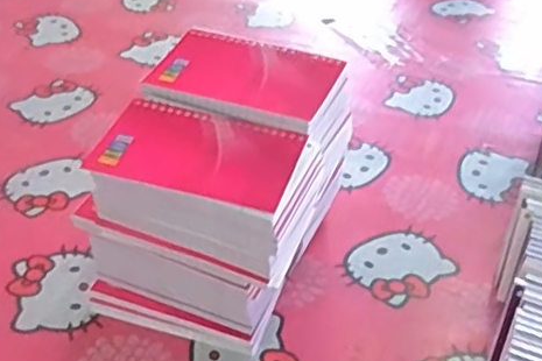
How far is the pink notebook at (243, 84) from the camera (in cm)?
50.8
